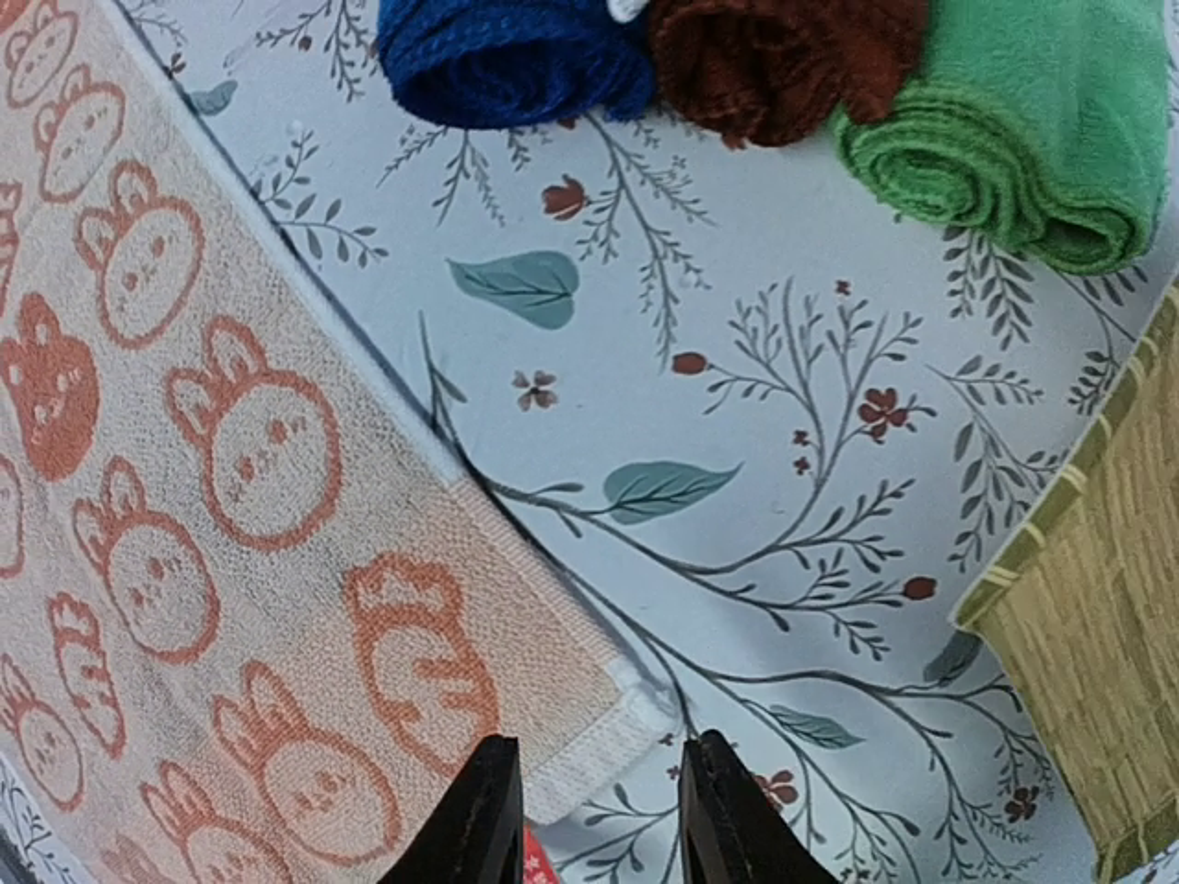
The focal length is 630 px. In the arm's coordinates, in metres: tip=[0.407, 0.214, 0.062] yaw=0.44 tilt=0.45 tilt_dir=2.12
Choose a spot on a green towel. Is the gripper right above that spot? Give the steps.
Green towel: at (1025, 137)
Going straight down, the gripper lands at: (611, 652)
Error right in the image: about 0.089 m
Error up in the image: about 0.111 m
Image right, in the arm's axes = (cos(yaw), sin(yaw)) = (cos(0.44), sin(0.44)) = (0.905, 0.426)
Image up, in the arm's axes = (-sin(yaw), cos(yaw)) = (-0.426, 0.905)
Move = error right * image right + error up * image up = 0.089 * (0.905, 0.426) + 0.111 * (-0.426, 0.905) = (0.033, 0.138) m
Target = tip + move = (0.407, 0.214) + (0.033, 0.138) = (0.440, 0.352) m
Length of the move = sqrt(0.033^2 + 0.138^2) = 0.142 m
Lined up (within 0.02 m)? 0.142 >= 0.02, so no
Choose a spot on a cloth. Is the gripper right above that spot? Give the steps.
Cloth: at (277, 616)
Going straight down, the gripper lands at: (611, 652)
Error right in the image: about -0.092 m
Error up in the image: about 0.006 m
Image right, in the arm's axes = (cos(yaw), sin(yaw)) = (cos(0.44), sin(0.44)) = (0.905, 0.426)
Image up, in the arm's axes = (-sin(yaw), cos(yaw)) = (-0.426, 0.905)
Move = error right * image right + error up * image up = -0.092 * (0.905, 0.426) + 0.006 * (-0.426, 0.905) = (-0.086, -0.034) m
Target = tip + move = (0.407, 0.214) + (-0.086, -0.034) = (0.321, 0.180) m
Length of the move = sqrt((-0.086)^2 + (-0.034)^2) = 0.092 m
Lined up (within 0.02 m)? 0.092 >= 0.02, so no
